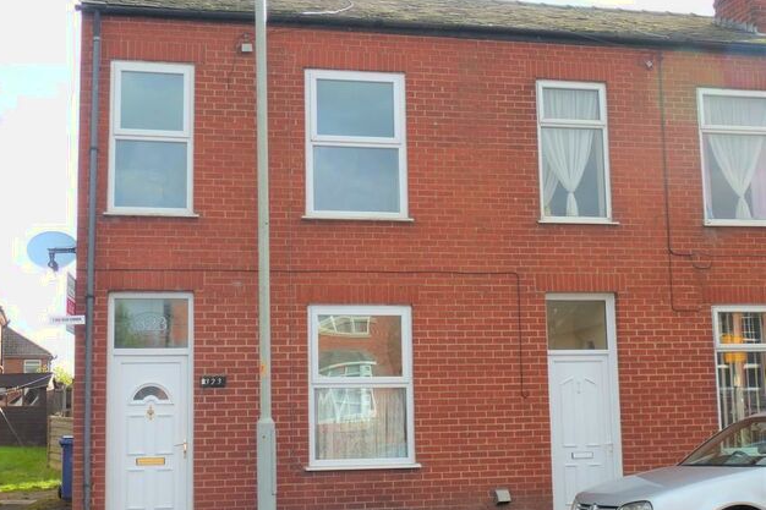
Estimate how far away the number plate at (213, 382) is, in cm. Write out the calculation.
Edge pixels: (200, 382), (227, 381)
True size ≈ 28.7 cm
Size in the image = √((227 − 200)² + (382 − 381)²) = 27 px
Focal length ≈ 1010 px
Distance from the camera = focal length × true size / size in the image = 1010 × 28.7 / 27 = 1073.6 cm
